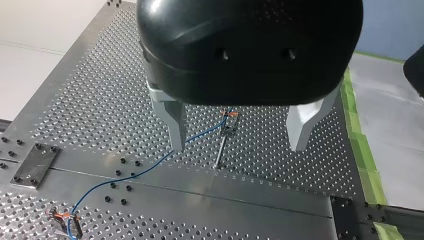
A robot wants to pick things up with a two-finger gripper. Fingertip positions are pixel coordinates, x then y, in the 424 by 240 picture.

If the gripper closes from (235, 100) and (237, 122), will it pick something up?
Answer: No

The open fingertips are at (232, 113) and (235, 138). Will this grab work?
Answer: Yes

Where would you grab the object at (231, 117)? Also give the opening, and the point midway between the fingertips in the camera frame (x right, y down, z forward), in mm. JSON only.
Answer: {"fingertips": [[216, 122], [242, 129]], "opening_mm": 51, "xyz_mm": [26, -6, 576]}

